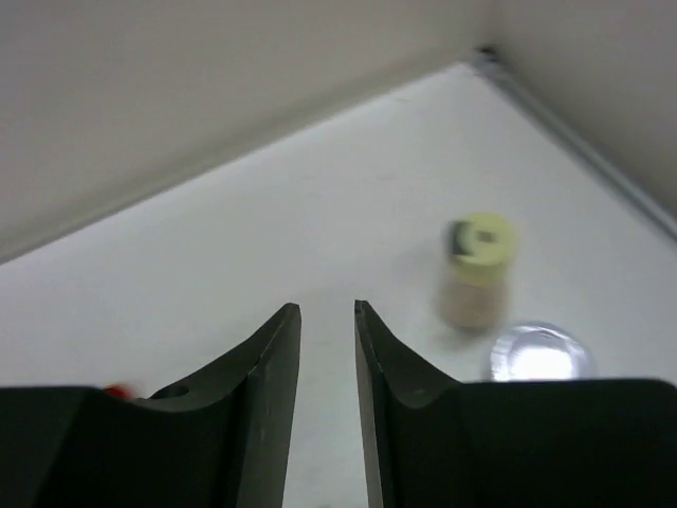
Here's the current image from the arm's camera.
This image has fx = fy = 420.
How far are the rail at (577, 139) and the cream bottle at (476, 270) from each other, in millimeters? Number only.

283

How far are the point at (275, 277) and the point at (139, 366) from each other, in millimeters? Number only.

167

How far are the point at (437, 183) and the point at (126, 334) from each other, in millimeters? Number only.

386

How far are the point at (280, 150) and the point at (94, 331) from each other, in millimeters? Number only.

316

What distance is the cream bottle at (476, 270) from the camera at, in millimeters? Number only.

303

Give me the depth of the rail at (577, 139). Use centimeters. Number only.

47.4

